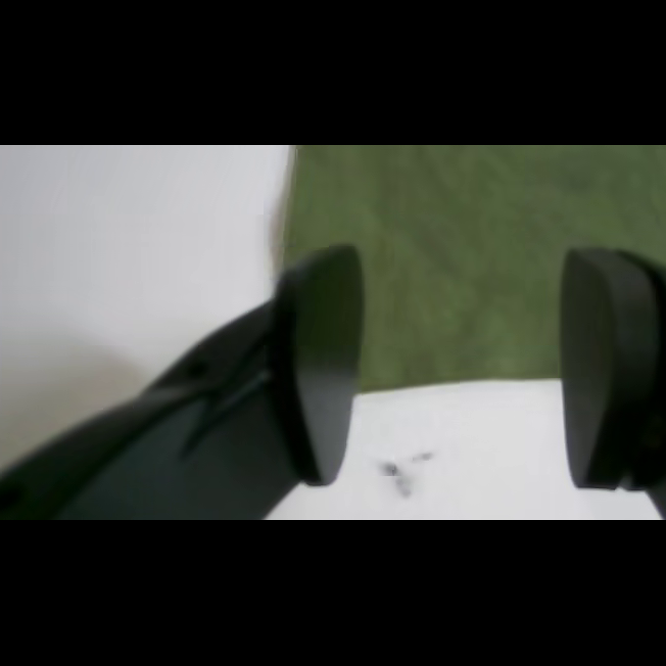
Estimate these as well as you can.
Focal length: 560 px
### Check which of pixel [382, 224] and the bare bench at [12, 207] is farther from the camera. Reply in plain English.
The bare bench at [12, 207] is the more distant one.

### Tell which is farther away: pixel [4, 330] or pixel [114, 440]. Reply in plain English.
Pixel [4, 330] is deeper.

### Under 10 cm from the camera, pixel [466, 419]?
No.

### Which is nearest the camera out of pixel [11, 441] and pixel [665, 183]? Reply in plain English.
That's pixel [665, 183].

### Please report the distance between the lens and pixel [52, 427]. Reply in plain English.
Depth: 22.9 cm.

